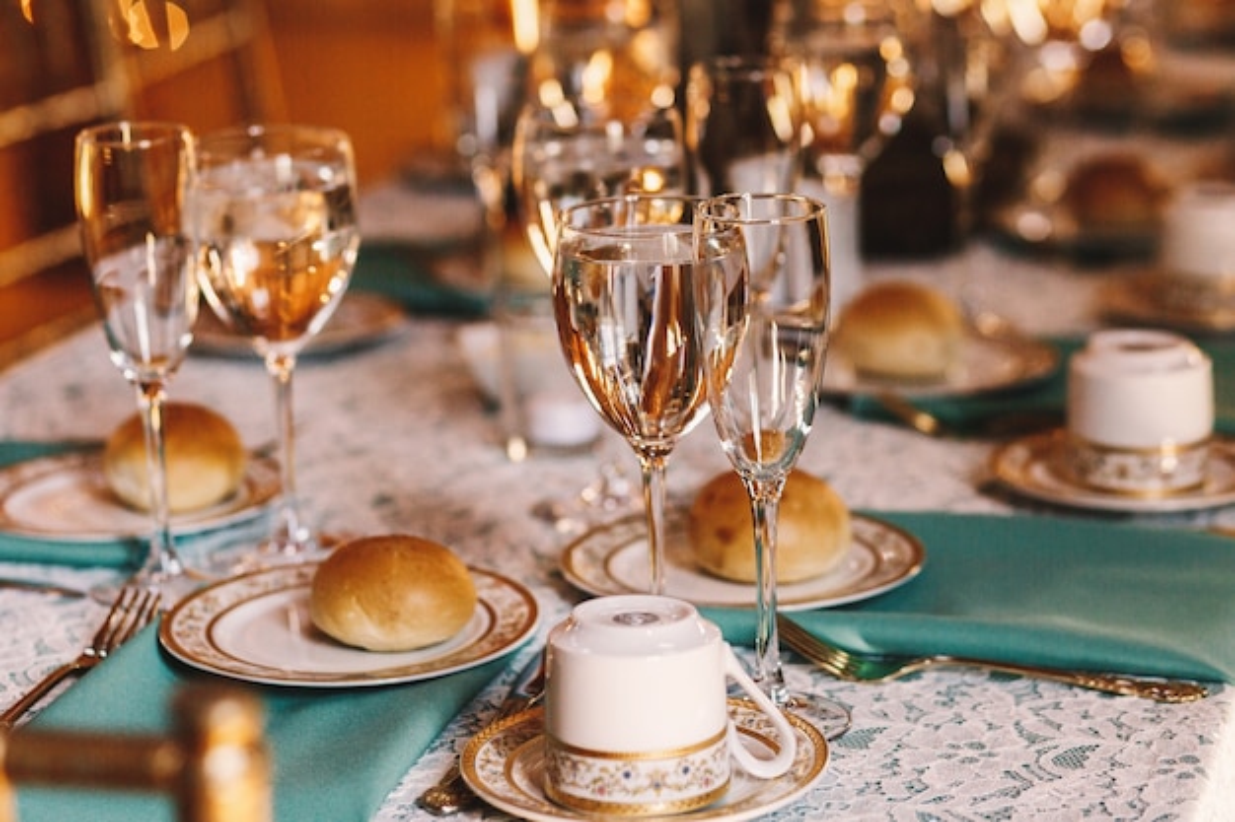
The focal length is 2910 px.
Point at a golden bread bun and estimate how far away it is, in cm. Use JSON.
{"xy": [391, 594], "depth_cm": 127.2}
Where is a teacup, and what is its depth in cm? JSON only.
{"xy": [646, 710], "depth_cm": 109.6}
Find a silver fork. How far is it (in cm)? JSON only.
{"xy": [916, 663], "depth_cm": 126.7}
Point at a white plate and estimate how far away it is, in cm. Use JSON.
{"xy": [312, 659], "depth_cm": 127.6}
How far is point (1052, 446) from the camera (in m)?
1.60
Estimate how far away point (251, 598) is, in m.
1.34
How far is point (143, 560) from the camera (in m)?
1.45
